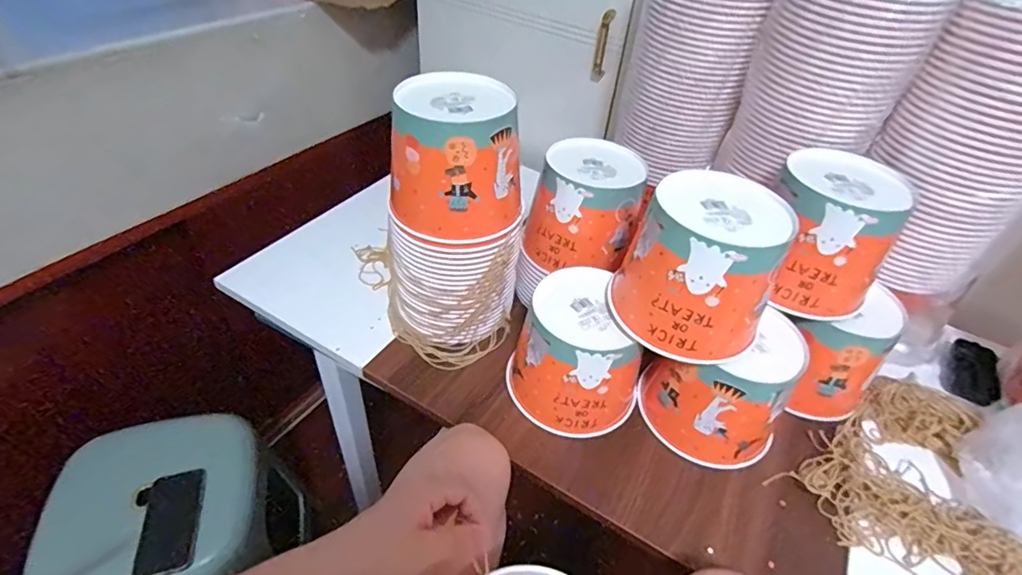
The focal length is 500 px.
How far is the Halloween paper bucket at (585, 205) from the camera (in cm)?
65.5
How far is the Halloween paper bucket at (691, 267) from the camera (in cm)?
50.8
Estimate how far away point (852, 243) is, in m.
0.505
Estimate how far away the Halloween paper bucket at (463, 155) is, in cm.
56.0
